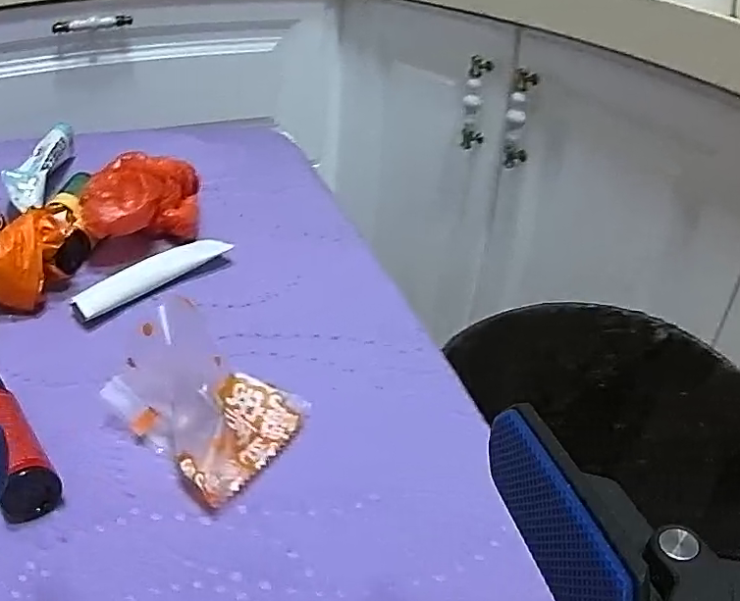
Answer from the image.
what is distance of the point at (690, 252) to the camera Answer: Somewhere near 53.0 cm.
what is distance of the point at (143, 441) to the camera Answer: Somewhere near 21.6 cm.
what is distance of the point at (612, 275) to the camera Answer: Somewhere near 62.2 cm.
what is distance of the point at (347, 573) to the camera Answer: Somewhere near 18.2 cm.
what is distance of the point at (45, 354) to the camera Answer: Somewhere near 24.9 cm.
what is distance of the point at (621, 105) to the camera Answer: Somewhere near 55.6 cm.
